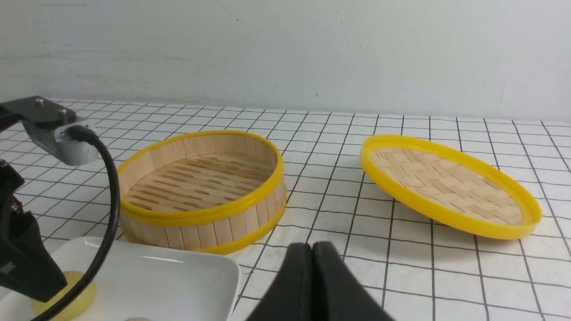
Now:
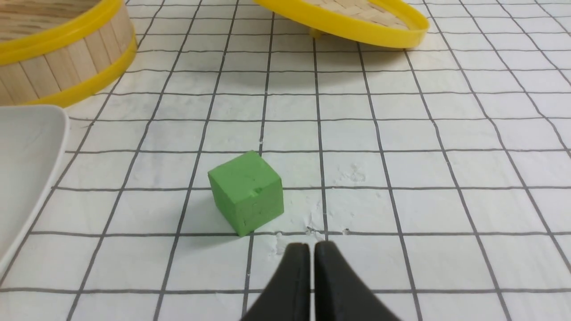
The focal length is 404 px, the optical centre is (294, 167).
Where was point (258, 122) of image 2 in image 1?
[380, 290]
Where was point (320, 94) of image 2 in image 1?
[435, 269]
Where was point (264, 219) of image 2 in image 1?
out of view
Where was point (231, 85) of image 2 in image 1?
[358, 248]
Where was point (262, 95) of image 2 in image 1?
[384, 263]
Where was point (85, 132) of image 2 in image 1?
[246, 278]
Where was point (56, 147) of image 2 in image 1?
[230, 294]
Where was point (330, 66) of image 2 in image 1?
[446, 240]
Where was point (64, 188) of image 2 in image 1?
out of view
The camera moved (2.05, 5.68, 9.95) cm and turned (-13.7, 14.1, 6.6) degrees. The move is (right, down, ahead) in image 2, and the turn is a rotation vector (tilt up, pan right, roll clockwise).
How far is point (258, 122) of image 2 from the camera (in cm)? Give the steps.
Same point in image 1: (380, 290)
Lens distortion: small
Without the rotation = (380, 290) rotated by (13.7, -14.1, -6.6) degrees = (285, 184)
Shift in y = 184 − 122 = 62 px
Pixels from centre = 184 − 167 = 17 px
Depth = (focal length × move down − pixels from centre × move ahead) ÷ shift = (404 × 5.68 − 17 × 9.95) ÷ 62 = (2294.72 − 169.15) ÷ 62 = 2125.57 ÷ 62 = 34.3 cm
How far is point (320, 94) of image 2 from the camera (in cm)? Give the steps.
Same point in image 1: (435, 269)
Lens distortion: small
Without the rotation = (435, 269) rotated by (13.7, -14.1, -6.6) degrees = (332, 157)
Shift in y = 157 − 94 = 63 px
Pixels from centre = 157 − 167 = -10 px
Depth = (focal length × move down − pixels from centre × move ahead) ÷ shift = (404 × 5.68 − (-10) × 9.95) ÷ 63 = (2294.72 − (-99.5)) ÷ 63 = 2394.22 ÷ 63 = 38.0 cm
